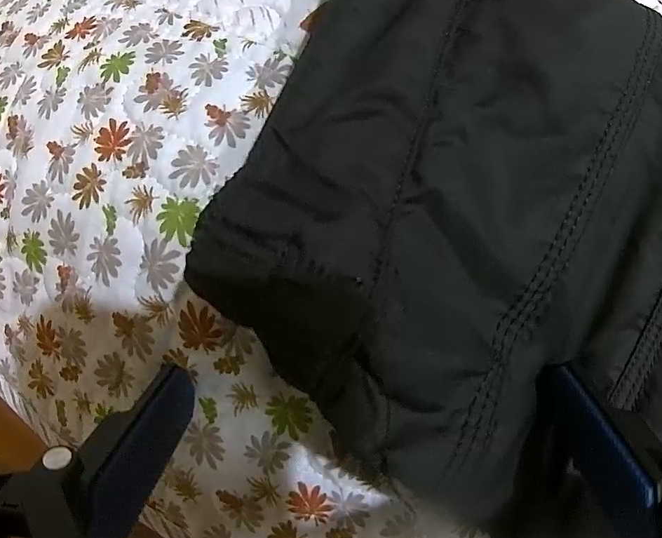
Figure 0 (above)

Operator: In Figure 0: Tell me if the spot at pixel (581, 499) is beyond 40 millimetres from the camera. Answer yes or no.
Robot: Yes.
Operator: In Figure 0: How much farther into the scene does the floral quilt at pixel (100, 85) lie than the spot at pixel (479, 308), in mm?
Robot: The depth gap between the spot at pixel (479, 308) and the farther floral quilt at pixel (100, 85) is 36 millimetres.
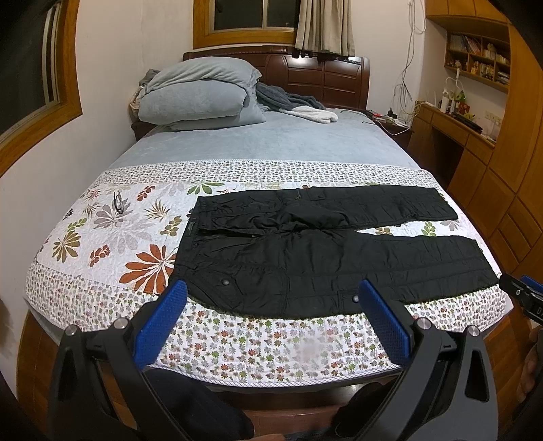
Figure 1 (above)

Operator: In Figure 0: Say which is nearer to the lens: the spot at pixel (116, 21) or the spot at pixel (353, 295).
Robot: For the spot at pixel (116, 21) versus the spot at pixel (353, 295), closer to the camera is the spot at pixel (353, 295).
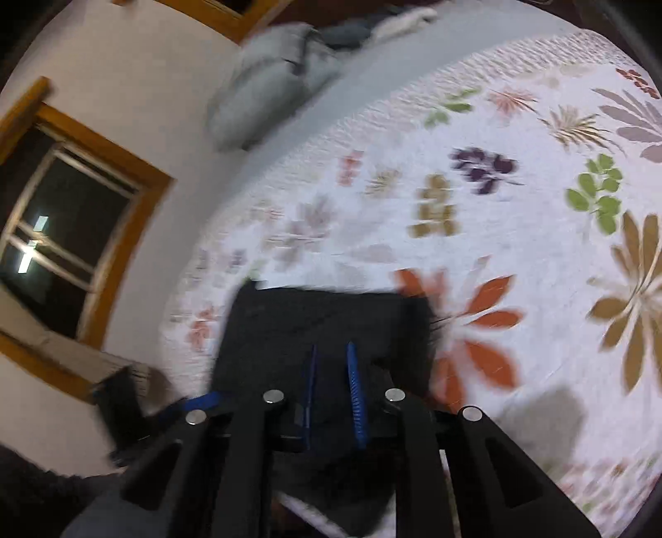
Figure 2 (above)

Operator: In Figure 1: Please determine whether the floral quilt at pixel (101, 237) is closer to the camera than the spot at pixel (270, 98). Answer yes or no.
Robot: Yes.
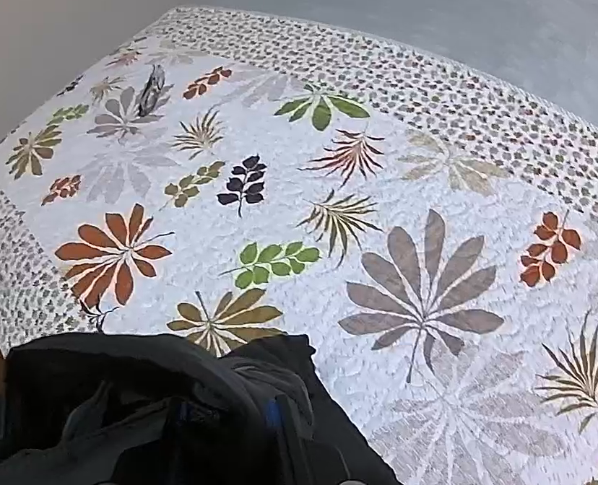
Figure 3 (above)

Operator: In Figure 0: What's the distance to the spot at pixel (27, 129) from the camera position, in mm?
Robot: The camera sees the spot at pixel (27, 129) at a depth of 126 millimetres.
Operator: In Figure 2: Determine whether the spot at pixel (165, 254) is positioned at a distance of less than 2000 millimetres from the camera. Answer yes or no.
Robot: Yes.
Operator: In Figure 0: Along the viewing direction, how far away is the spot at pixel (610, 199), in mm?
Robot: The camera is separated from the spot at pixel (610, 199) by 91 millimetres.
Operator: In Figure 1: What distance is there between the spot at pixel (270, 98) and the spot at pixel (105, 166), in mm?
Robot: As the crow flies, the spot at pixel (270, 98) to the spot at pixel (105, 166) is 1460 millimetres.
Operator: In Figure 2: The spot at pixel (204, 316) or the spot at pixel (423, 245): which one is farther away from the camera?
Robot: Of the pair the spot at pixel (204, 316) and the spot at pixel (423, 245), the one farther out is the spot at pixel (204, 316).
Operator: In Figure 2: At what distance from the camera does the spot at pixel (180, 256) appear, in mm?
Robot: The camera sees the spot at pixel (180, 256) at a depth of 1547 millimetres.
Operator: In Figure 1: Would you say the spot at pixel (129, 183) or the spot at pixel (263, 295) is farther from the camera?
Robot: Looking at the spot at pixel (129, 183) and the spot at pixel (263, 295), the one further back is the spot at pixel (129, 183).
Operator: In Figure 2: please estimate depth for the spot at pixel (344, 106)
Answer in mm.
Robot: The z-distance from the camera to the spot at pixel (344, 106) is 612 millimetres.
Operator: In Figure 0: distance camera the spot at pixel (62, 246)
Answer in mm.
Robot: Measured from the camera, the spot at pixel (62, 246) is 121 millimetres away.
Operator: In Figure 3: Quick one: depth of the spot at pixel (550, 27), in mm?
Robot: The camera sees the spot at pixel (550, 27) at a depth of 643 millimetres.
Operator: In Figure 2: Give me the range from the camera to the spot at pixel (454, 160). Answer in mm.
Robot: Looking through the camera, the spot at pixel (454, 160) is about 257 millimetres away.
